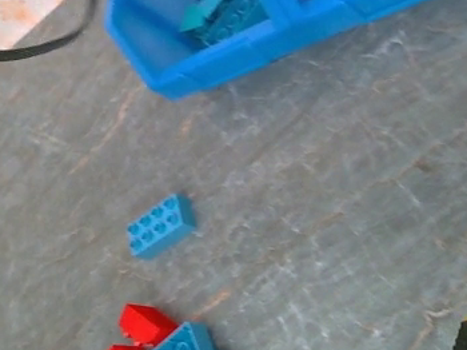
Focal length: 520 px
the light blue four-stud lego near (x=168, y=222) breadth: 4 cm.
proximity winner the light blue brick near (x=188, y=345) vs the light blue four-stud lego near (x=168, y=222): The light blue brick.
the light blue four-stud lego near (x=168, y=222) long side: 7 cm.
